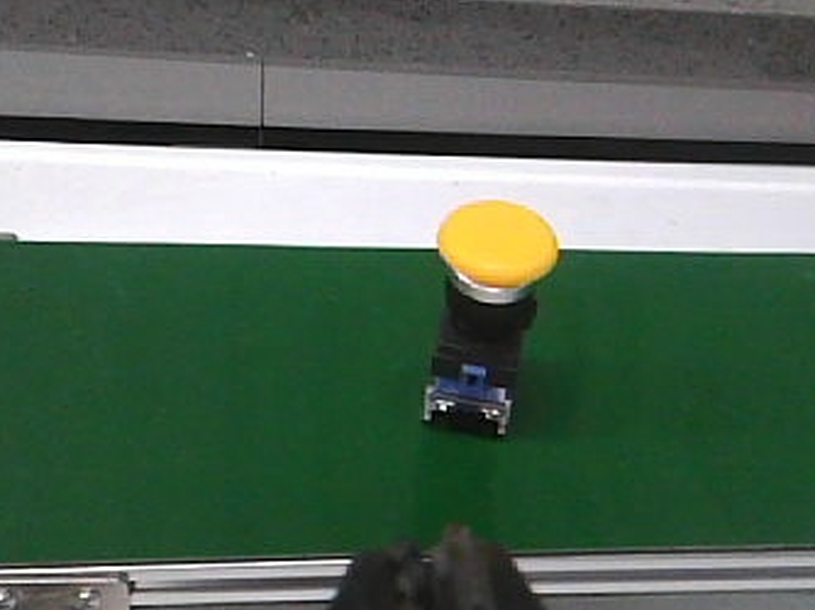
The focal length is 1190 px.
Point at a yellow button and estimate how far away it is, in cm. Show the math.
Pixel: (499, 245)
Opposite edges: (440, 244), (557, 244)
Size in the image = 557 - 440 = 117 px
Real size ≈ 3.6 cm
Depth = focal length * real size / size in the image = 1190 * 3.6 / 117 = 36.6 cm
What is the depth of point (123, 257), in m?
0.458
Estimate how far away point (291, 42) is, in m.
0.589
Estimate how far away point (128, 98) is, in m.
0.614
